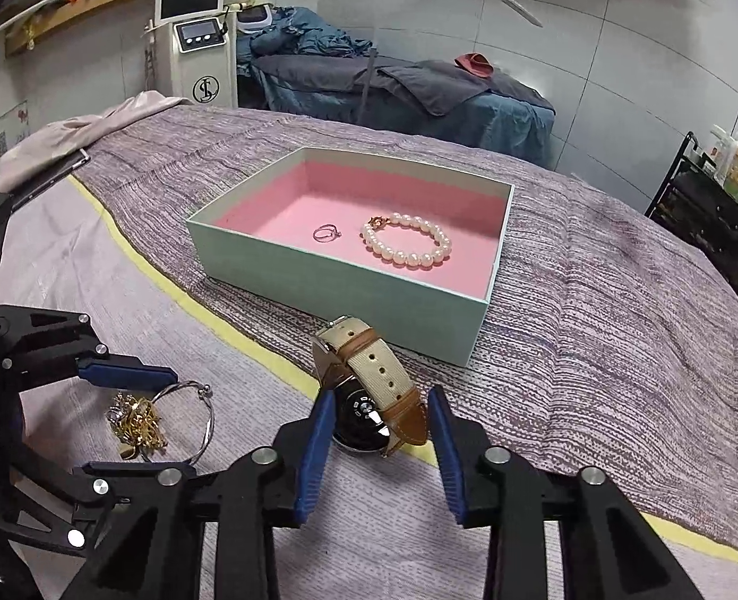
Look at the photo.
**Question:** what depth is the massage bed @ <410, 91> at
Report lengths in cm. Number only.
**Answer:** 74.1

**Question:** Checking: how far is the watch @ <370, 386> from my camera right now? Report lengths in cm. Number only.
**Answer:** 10.5

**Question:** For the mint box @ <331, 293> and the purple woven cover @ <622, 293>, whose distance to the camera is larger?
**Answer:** purple woven cover

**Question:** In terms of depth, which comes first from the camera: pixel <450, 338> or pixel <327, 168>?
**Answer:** pixel <450, 338>

